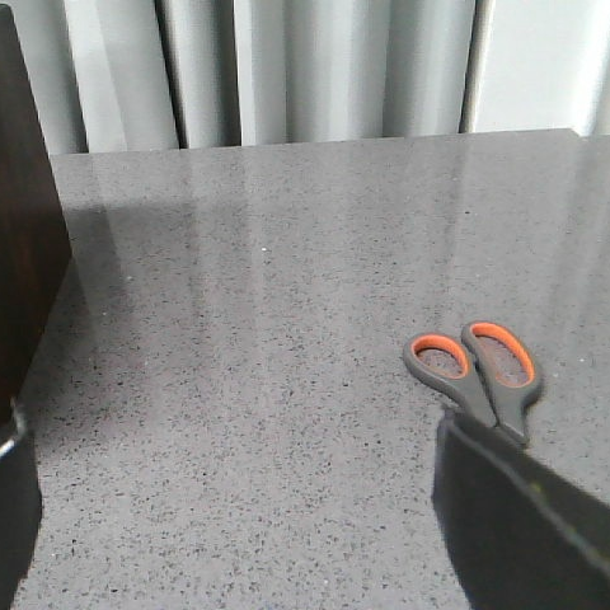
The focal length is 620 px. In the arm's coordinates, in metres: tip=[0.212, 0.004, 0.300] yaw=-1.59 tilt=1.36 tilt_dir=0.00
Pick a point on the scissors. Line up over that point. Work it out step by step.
Scissors: pixel (478, 376)
Spot straight below the gripper: below the image
Error right in the image ≈ 0.134 m
Error up in the image ≈ 0.208 m
Image right, in the arm's axes = (cos(yaw), sin(yaw)) = (cos(-1.59), sin(-1.59)) = (-0.019, -1.000)
Image up, in the arm's axes = (-sin(yaw), cos(yaw)) = (1.000, -0.019)
Move = error right · image right + error up · image up = 0.134 · (-0.019, -1.000) + 0.208 · (1.000, -0.019) = (0.205, -0.138) m
Goal = tip + move = (0.212, 0.004) + (0.205, -0.138) = (0.417, -0.134) m
Length of the move = √(0.205² + (-0.138)²) = 0.247 m
Lined up before the move (within 0.02 m)? 0.247 ≥ 0.02, so no
